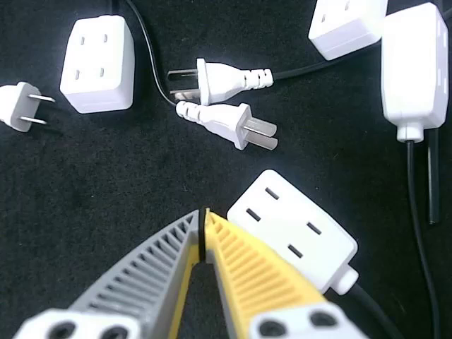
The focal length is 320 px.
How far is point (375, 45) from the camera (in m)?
0.171
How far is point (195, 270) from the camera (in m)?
0.148
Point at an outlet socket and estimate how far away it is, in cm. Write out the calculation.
Location: (294, 237)
Edge pixels: (246, 190), (355, 279)
Size in pixels = √((355 − 246)² + (279 − 190)²) = 141 px
Real size ≈ 5.6 cm
Depth = focal length × real size / size in pixels = 320 × 5.6 / 141 = 12.7 cm
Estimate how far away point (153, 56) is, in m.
0.175
